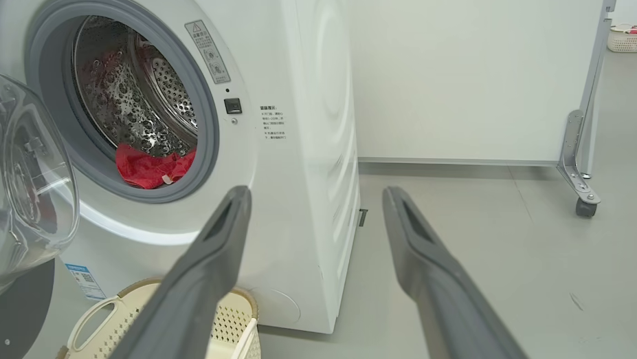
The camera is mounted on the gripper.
[request] Give the depth of the spot at 422,143 relative to the camera. [mm]
[reply] 996 mm
[request] Report the depth value at the spot at 82,109. [mm]
[reply] 566 mm
[request] Give the depth of the spot at 444,113 relative to the camera. [mm]
[reply] 938 mm
